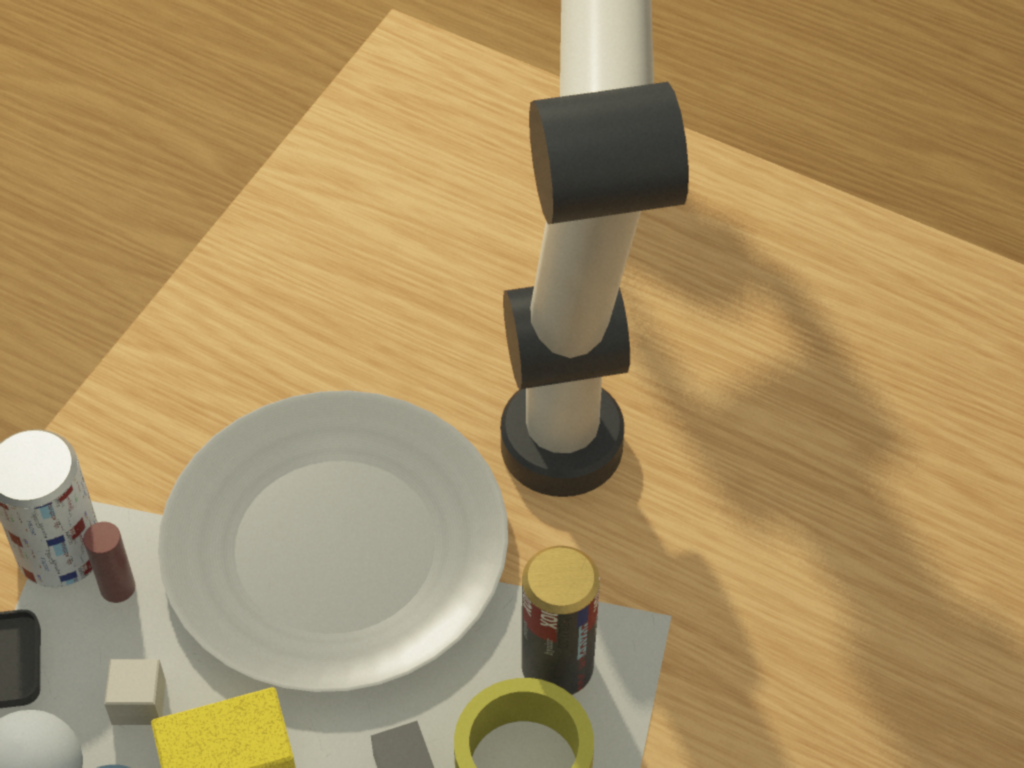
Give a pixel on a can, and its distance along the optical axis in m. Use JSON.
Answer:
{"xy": [45, 507], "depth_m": 1.452}

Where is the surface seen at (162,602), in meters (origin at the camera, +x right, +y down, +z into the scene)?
(-0.261, 0.163, 1.537)

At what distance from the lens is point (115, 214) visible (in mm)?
2604

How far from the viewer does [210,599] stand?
152.4cm

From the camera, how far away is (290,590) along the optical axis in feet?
5.048

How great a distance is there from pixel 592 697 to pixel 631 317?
1.140 feet

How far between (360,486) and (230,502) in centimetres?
10.0

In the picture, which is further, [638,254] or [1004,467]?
[638,254]

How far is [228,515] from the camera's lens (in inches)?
61.91

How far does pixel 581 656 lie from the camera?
144.6 cm

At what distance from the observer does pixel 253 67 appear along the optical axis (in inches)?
108.29

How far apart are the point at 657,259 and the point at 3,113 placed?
4.204ft

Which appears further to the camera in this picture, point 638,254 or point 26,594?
point 638,254

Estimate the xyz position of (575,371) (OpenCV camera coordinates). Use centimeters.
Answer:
(4.5, -0.9, 147.1)

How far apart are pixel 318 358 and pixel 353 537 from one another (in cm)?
17.5

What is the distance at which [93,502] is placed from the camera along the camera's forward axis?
158.8 cm

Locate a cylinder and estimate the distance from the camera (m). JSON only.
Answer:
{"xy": [109, 561], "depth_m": 1.488}

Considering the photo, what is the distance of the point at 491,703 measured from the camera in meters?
1.441
